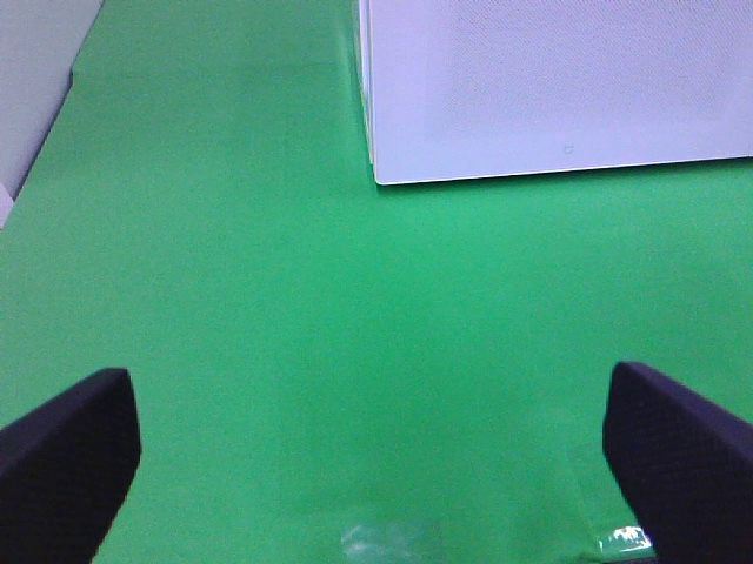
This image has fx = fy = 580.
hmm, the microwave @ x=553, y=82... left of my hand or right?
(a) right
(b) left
a

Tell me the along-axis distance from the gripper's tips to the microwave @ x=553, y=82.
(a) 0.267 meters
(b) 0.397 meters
b

